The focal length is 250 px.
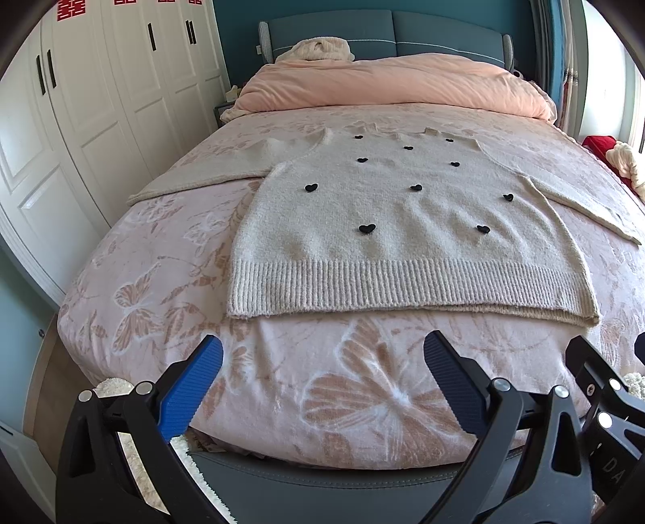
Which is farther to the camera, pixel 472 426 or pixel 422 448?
pixel 422 448

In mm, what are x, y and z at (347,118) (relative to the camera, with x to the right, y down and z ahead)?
(82, -455, 694)

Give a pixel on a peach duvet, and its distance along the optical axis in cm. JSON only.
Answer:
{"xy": [395, 89], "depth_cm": 80.0}

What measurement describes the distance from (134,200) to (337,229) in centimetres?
53.2

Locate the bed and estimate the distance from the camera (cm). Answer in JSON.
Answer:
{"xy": [161, 282], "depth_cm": 28.4}

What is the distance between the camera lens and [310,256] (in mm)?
270

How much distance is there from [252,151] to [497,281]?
0.55 meters

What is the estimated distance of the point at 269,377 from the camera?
197 millimetres

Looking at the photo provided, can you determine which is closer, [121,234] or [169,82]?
[121,234]

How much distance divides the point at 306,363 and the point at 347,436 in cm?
7.3

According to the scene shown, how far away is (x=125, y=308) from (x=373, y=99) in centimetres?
103.5

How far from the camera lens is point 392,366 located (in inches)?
7.52

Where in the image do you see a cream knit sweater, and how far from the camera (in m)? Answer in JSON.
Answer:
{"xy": [403, 226], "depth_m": 0.298}

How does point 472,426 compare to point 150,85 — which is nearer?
point 472,426

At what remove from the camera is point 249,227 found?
12.46 inches

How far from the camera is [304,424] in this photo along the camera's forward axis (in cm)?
17.2

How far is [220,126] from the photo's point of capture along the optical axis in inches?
67.06

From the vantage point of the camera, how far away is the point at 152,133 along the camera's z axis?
1036 mm

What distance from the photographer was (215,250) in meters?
0.31

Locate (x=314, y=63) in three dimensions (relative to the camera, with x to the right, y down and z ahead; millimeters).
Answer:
(-40, -1040, 992)
